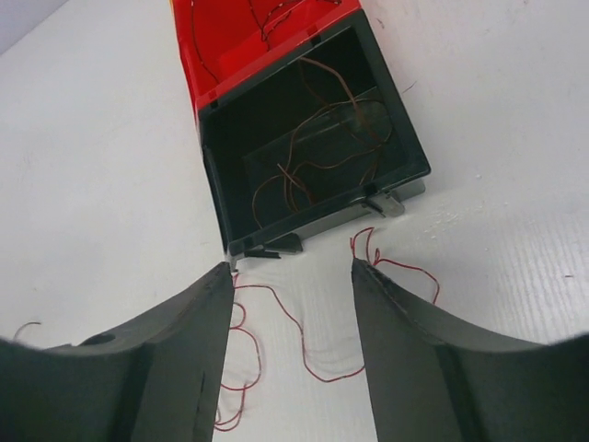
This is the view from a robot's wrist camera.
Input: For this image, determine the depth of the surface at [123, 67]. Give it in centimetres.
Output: 45.8
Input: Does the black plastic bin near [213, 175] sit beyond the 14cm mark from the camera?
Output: Yes
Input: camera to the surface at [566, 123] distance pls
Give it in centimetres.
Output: 23.3
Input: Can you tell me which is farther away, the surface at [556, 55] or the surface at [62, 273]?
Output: surface at [62, 273]
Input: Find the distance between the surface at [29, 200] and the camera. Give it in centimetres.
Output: 52.0
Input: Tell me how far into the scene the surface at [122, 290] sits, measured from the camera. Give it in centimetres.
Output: 40.4
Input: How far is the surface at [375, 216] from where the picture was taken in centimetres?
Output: 28.3
